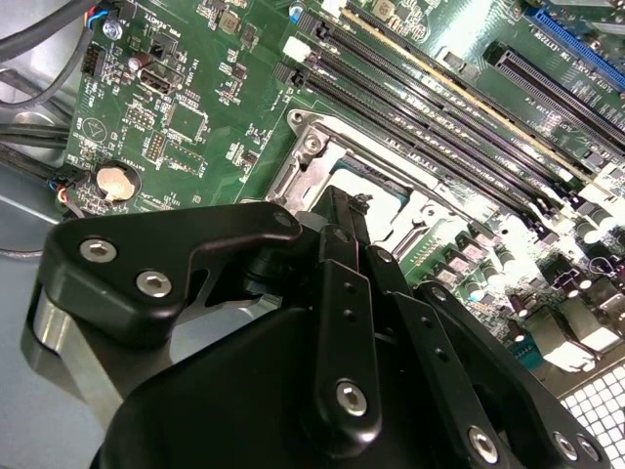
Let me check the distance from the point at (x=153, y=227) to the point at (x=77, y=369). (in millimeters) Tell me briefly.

About 31 mm.

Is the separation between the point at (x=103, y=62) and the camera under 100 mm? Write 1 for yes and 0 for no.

0

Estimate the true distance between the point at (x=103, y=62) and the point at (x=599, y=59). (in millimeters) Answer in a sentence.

That's roughly 208 mm.

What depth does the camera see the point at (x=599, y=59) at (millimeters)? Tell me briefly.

About 148 mm from the camera.

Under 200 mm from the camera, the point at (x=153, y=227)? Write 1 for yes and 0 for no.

1

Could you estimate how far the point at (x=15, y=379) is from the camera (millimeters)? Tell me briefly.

Somewhere near 153 mm.

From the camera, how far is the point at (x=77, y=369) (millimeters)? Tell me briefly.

69 mm from the camera.

